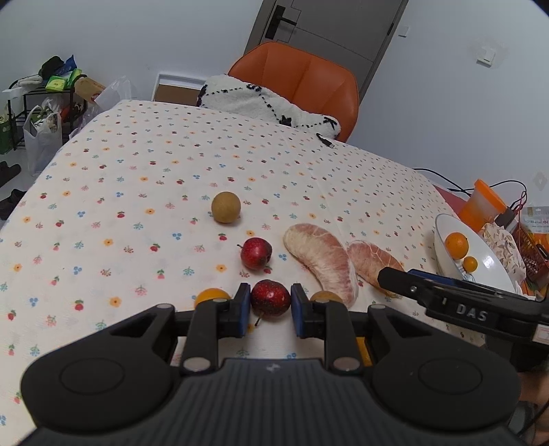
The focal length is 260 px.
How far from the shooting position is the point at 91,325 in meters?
0.116

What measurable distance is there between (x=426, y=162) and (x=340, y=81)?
62.7cm

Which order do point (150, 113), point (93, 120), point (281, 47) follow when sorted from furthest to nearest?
1. point (281, 47)
2. point (150, 113)
3. point (93, 120)

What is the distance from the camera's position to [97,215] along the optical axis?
17.3 cm

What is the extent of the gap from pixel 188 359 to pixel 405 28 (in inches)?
75.25

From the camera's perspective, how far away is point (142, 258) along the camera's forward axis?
16.4cm

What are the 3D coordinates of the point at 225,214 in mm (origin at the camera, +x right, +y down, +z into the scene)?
(-39, -12, 208)

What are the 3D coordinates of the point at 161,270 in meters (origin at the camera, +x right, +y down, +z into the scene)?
(-0.076, 0.029, 0.163)

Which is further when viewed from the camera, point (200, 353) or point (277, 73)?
point (277, 73)

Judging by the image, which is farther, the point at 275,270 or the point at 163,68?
the point at 163,68

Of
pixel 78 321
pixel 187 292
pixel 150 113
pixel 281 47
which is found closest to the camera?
pixel 78 321

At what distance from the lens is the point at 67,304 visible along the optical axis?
116mm

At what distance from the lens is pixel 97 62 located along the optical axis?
1.043 meters

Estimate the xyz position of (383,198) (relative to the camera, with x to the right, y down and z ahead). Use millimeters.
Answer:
(171, -48, 369)

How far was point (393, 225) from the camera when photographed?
1.042 ft

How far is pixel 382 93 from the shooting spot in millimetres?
1379

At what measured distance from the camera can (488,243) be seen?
0.389m

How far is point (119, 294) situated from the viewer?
138 mm

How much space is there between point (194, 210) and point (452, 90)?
132.9cm

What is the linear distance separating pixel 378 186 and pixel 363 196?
7.6 cm

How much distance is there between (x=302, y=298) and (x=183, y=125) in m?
0.312

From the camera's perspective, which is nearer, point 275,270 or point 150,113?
point 275,270

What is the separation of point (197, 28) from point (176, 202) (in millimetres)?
1483
